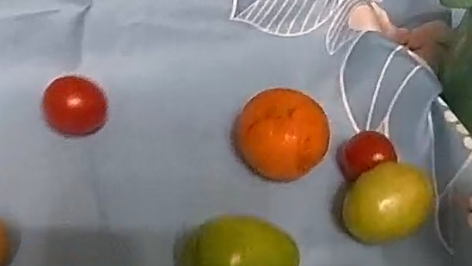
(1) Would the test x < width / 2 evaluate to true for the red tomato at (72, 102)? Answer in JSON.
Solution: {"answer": "yes"}
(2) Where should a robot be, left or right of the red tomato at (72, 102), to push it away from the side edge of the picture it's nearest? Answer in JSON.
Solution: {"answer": "left"}
